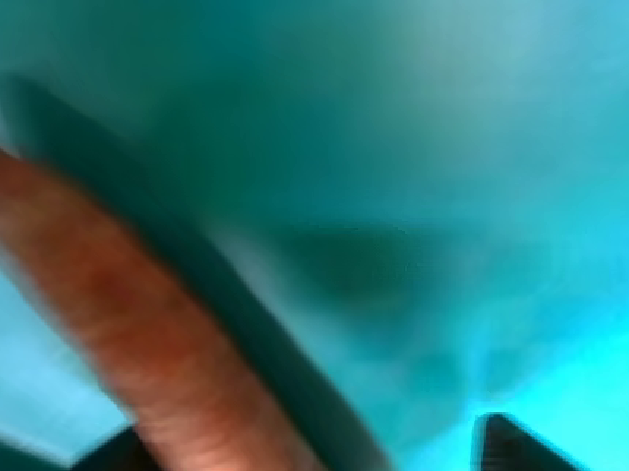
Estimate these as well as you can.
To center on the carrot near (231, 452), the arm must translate left.
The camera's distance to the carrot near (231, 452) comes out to 76 mm.
